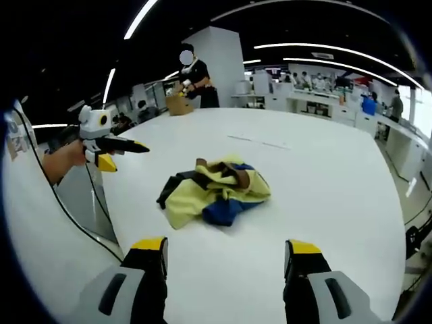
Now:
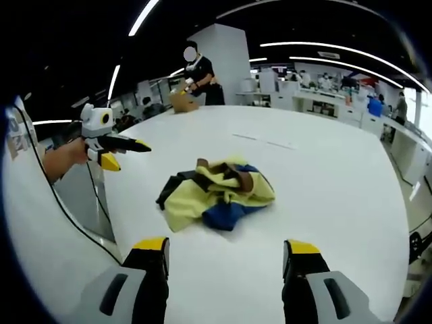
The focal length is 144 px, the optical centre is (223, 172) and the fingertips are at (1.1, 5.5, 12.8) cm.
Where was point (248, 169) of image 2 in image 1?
[244, 167]
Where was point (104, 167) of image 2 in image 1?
[101, 168]
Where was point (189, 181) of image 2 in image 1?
[188, 181]
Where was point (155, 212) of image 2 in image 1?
[156, 211]
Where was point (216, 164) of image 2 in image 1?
[214, 163]
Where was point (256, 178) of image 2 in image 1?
[252, 175]
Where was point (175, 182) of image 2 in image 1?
[175, 182]
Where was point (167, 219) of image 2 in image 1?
[168, 217]
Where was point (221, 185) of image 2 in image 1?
[220, 182]
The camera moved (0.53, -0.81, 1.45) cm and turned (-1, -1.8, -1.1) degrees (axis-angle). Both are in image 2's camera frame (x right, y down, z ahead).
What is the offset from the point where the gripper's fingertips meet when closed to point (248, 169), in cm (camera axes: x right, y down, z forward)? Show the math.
Same point in image 1: (244, 167)
Lens distortion: small
With the camera's turn undone = (244, 167) rotated by (1, 1.8, 1.1) degrees = (249, 165)
Disparity in y = 165 − 169 = -4 px, too small to triangulate
Depth by eye ≈ 27.8 cm
Right of the camera = (x − centre x) × depth / focal length = (248 − 223) × 27.8 / 144 = 4.8 cm
Down from the camera = (y − centre y) × depth / focal length = (169 − 172) × 27.8 / 144 = -0.6 cm
Offset = (right, down, depth) − fingertips = (4.8, -0.6, 27.8) − (1.1, 5.5, 12.8) = (3.7, -6.1, 15.0) cm
Between the fingers? no
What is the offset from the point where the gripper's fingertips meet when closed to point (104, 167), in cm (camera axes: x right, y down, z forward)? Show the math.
Same point in image 1: (101, 168)
Lens distortion: too large to triangulate
Depth by eye ≈ 21.1 cm
Right of the camera ≈ -23.5 cm
Down from the camera ≈ -1.1 cm
Offset = (right, down, depth) − fingertips = (-23.5, -1.1, 21.1) − (1.1, 5.5, 12.8) = (-24.6, -6.6, 8.3) cm
Between the fingers? no
